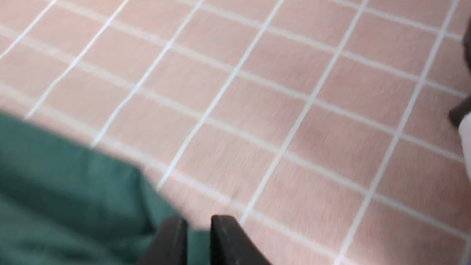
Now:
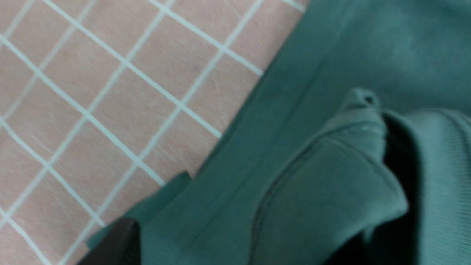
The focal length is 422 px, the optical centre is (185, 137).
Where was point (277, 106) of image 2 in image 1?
out of view
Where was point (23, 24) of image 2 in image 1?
out of view
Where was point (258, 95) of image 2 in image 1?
out of view
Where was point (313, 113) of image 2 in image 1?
out of view
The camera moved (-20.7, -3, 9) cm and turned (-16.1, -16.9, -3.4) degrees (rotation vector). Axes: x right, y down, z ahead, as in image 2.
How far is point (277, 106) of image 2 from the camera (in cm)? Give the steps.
Match in image 1: out of view, so can't triangulate
Depth ≈ 20.0 cm
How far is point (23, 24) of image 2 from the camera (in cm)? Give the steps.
Match in image 1: out of view, so can't triangulate
Depth ≈ 28.2 cm
